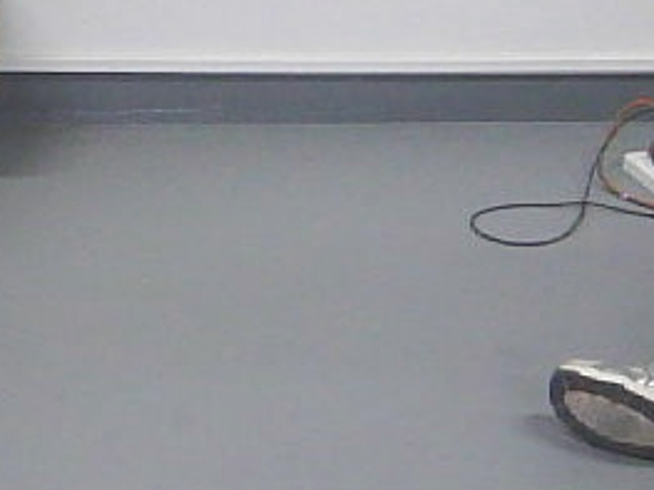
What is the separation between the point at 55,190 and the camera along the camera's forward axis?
7.118 ft

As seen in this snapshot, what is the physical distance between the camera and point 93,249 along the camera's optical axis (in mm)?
1990

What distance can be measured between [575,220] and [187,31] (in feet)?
2.658

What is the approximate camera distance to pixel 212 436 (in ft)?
5.173

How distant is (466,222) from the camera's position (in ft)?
7.002

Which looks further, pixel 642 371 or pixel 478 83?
pixel 478 83

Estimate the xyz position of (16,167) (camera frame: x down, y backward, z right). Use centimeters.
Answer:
(-14.2, -224.2, -57.0)

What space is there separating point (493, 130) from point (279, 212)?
55.5 centimetres

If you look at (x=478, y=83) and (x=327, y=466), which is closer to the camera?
(x=327, y=466)

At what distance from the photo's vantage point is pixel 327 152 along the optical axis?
7.753 feet

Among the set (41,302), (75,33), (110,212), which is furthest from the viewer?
(75,33)

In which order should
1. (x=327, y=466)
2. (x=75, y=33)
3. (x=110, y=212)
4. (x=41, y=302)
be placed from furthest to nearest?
(x=75, y=33) → (x=110, y=212) → (x=41, y=302) → (x=327, y=466)

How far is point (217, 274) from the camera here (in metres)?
1.937

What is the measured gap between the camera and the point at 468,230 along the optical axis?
210.8cm

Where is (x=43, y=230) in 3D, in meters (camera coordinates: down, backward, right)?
(-0.025, -2.041, -0.474)

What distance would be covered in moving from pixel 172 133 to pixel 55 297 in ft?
2.097

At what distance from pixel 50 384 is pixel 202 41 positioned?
3.073 ft

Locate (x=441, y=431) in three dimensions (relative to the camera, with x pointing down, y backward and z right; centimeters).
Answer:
(24.5, -161.3, 14.9)

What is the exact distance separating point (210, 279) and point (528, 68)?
88.0 centimetres

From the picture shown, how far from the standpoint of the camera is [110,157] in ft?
7.543

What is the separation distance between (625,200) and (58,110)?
108.9 centimetres

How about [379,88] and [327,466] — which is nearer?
[327,466]

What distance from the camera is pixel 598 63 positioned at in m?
2.465
